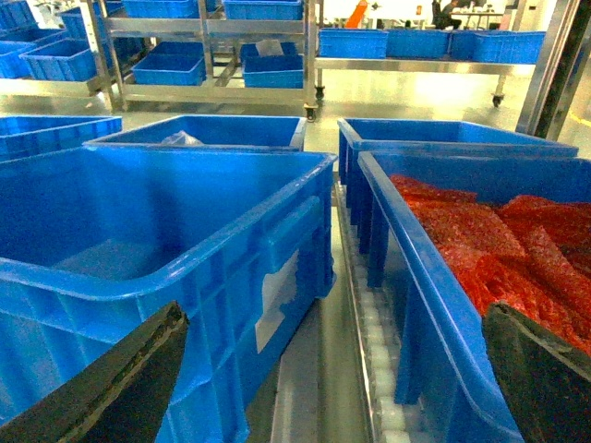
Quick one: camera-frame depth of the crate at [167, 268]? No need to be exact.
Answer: 7 in
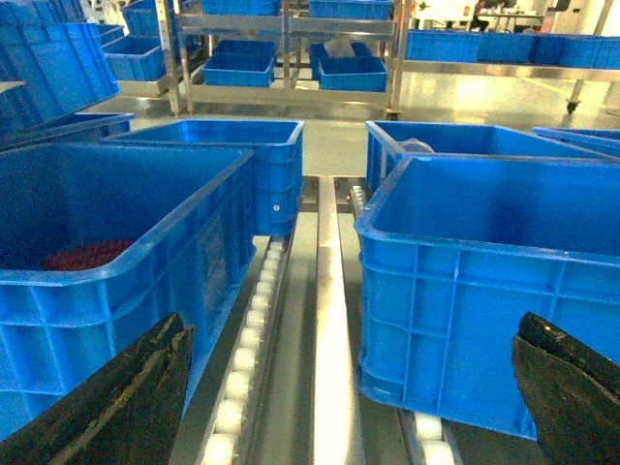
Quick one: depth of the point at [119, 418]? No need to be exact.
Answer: 3 in
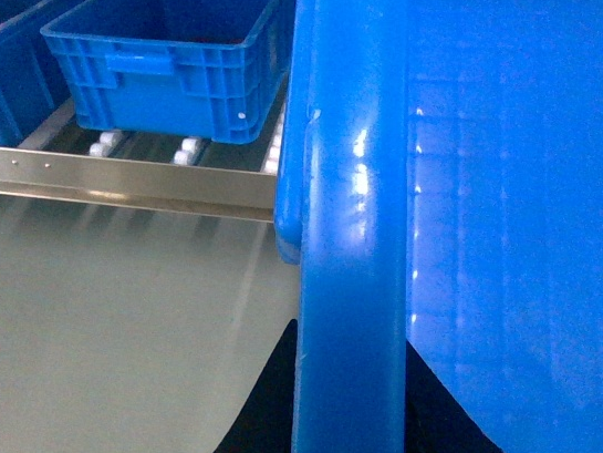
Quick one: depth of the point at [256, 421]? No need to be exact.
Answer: 3 in
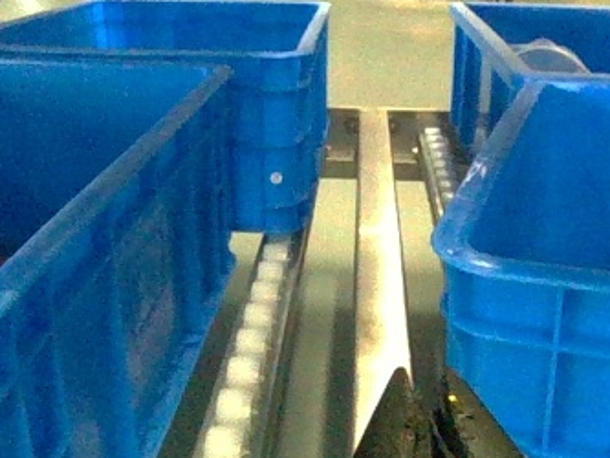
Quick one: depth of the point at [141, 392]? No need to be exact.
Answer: 15 in
